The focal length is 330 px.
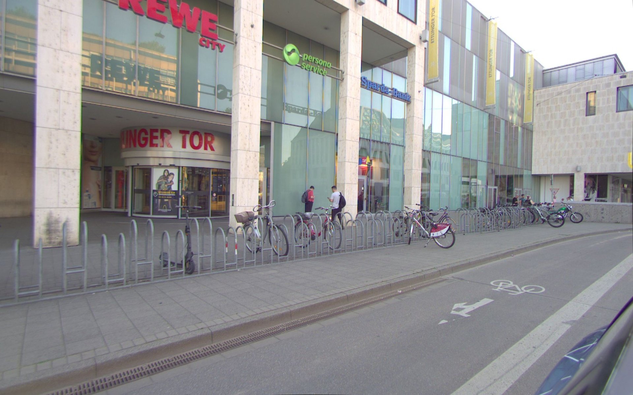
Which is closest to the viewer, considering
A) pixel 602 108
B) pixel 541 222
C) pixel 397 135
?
pixel 541 222

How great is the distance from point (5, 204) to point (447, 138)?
2707 centimetres

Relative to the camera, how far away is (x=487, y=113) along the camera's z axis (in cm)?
3037

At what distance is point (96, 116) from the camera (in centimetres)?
1353

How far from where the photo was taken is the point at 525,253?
8.61 m

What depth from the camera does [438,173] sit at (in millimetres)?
25276

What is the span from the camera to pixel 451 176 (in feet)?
87.1

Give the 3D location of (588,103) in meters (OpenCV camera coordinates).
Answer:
(29.72, -9.35, 35.24)

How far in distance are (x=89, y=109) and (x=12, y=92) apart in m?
2.34

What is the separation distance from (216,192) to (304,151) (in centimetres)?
488

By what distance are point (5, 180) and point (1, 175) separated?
22 centimetres

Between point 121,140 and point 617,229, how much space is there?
2365cm

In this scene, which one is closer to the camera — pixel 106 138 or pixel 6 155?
pixel 6 155

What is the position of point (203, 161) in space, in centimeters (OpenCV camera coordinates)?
(-519, -149, 1569)

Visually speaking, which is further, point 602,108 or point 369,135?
point 602,108

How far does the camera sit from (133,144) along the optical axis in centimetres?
1514

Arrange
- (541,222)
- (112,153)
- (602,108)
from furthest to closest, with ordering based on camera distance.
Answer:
1. (602,108)
2. (112,153)
3. (541,222)

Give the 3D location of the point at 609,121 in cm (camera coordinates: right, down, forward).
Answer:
(3078, -723, 3391)

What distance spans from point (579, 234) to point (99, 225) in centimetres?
1801

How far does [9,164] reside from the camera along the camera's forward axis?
14.1m

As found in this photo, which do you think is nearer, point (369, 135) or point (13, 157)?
point (13, 157)

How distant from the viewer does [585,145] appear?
3541 cm

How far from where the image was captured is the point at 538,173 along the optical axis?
132ft
